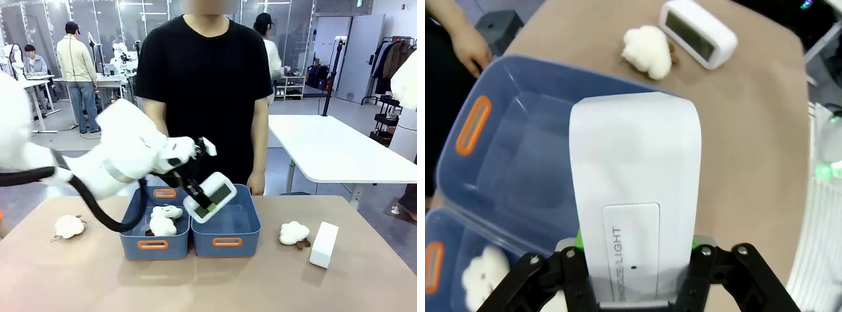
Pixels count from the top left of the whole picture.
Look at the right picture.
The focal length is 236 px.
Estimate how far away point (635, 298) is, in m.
0.102
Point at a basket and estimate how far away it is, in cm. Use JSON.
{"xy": [517, 156], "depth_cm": 31.4}
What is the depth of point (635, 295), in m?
0.101
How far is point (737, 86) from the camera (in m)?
0.383
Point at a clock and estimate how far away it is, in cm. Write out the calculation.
Position in the image: (633, 169)
Edge pixels: (576, 202), (697, 193)
Span in pixels = √((697 - 576)² + (202 - 193)²) = 121 px
Actual span ≈ 4.7 cm
Depth = focal length × actual span / span in pixels = 236 × 4.7 / 121 = 9.2 cm
